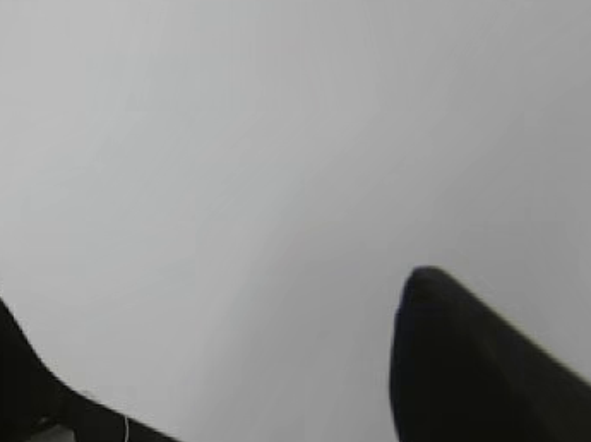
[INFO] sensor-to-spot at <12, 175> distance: 305 millimetres
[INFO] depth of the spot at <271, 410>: 319 millimetres
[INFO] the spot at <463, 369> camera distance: 100 millimetres
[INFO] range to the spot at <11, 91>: 304 millimetres
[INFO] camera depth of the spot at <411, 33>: 321 millimetres
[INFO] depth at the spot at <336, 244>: 320 millimetres
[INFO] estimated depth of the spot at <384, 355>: 323 millimetres
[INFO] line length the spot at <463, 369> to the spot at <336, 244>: 221 millimetres
